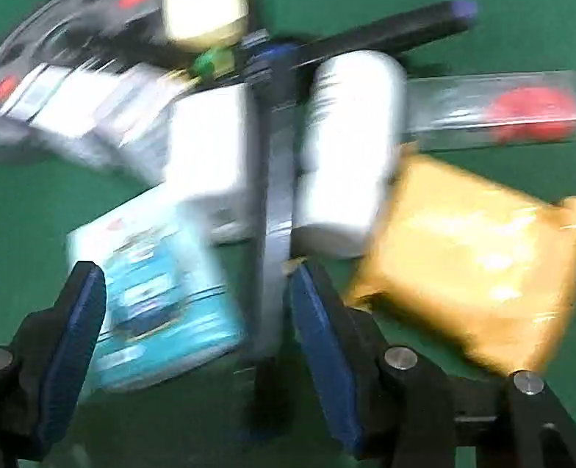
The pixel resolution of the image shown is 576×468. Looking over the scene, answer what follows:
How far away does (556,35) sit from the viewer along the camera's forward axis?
202mm

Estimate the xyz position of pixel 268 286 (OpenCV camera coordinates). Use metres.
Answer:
(-0.006, 0.017, 0.146)

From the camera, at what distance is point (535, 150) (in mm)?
175

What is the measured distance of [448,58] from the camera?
21.2 cm

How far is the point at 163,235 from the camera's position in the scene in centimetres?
16.4

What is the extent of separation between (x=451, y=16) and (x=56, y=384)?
178 millimetres

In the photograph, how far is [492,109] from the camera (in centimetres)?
17.7

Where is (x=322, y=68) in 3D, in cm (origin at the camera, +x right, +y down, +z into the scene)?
(1.5, -6.5, 17.4)

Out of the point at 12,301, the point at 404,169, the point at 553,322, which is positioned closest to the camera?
the point at 553,322

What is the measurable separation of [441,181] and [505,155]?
5.2 centimetres

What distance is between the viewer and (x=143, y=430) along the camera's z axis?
16.0cm

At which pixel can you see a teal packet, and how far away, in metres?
(155, 297), 0.154 metres

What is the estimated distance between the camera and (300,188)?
6.17 inches

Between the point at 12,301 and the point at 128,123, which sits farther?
the point at 12,301

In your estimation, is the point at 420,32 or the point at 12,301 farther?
the point at 12,301

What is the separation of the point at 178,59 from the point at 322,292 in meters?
0.18

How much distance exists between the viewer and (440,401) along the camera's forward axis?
0.07 metres

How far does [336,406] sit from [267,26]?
230 millimetres
